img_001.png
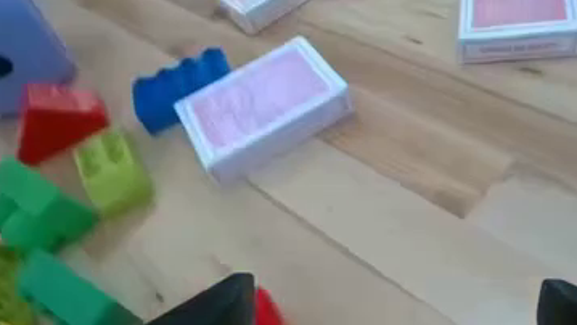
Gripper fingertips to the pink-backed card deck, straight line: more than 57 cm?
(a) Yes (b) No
(b)
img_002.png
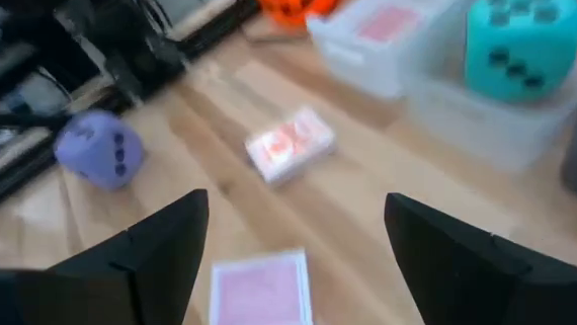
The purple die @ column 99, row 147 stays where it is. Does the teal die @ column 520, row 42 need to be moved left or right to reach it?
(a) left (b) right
(a)
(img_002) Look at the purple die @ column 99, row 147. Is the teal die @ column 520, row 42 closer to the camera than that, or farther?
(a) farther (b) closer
(b)
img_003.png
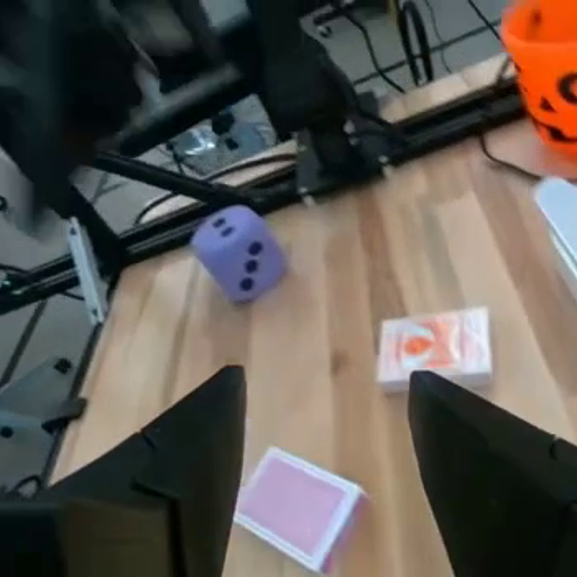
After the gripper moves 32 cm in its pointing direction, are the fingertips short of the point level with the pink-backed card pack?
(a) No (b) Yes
(a)
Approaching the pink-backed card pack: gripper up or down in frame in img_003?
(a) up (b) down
(b)
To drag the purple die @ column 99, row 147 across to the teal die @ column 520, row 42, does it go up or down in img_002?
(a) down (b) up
(b)
